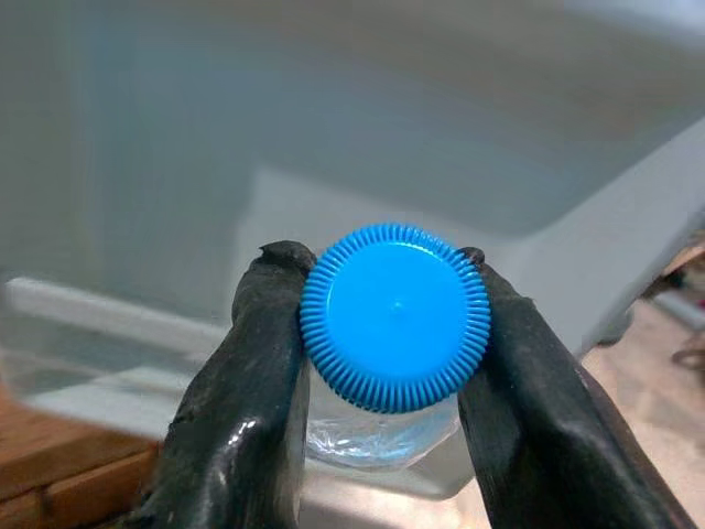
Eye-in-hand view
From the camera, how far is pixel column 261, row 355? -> 6.4 centimeters
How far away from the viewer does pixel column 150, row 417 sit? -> 31.9 centimeters
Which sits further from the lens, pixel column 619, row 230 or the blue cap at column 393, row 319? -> pixel column 619, row 230
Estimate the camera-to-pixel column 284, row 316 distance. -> 7.2 centimeters
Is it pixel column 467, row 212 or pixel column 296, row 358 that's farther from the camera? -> pixel column 467, row 212
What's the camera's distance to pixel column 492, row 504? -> 7.2 centimeters
